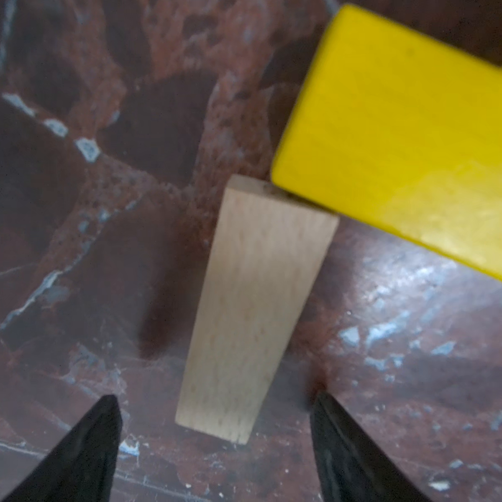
Query: Estimate how far from the lens the yellow block at 425,143 is. Answer in centimetres. A rough figure will do.
Result: 5
Query: Does the bare-wood tan block at 275,232 surpass 5 cm in width?
Result: Nope.
